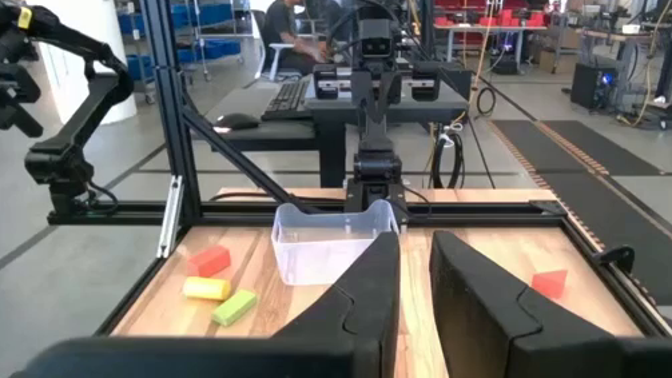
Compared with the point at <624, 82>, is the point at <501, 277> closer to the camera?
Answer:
Yes.
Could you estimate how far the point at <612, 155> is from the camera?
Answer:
3.33 metres.
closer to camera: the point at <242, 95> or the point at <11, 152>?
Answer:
The point at <242, 95>.
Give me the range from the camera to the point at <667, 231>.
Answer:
2.28 metres.
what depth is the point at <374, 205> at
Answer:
0.77 metres.
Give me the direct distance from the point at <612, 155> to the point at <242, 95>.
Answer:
3.18 metres.
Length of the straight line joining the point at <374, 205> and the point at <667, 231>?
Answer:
2.37 metres.
